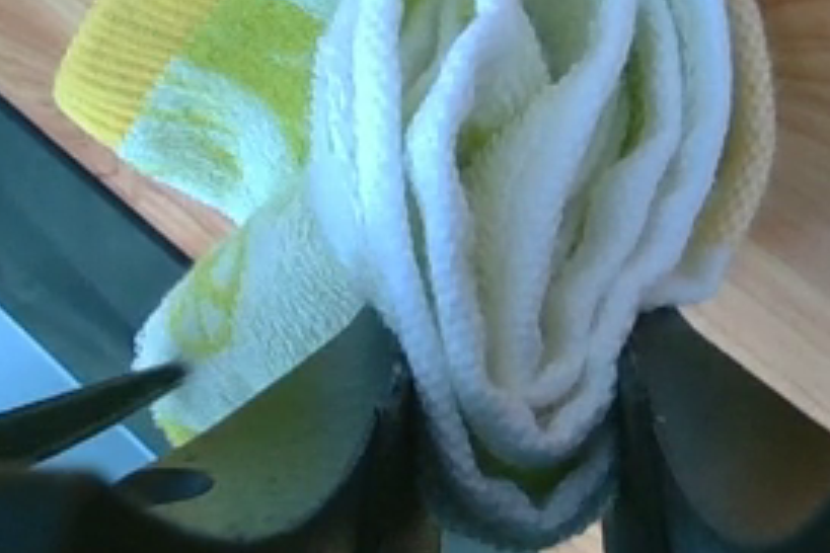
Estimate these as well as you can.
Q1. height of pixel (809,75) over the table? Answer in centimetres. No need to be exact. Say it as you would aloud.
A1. zero centimetres

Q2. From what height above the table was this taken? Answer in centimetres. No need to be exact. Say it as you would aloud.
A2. ten centimetres

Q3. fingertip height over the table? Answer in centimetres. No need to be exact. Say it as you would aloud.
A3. two centimetres

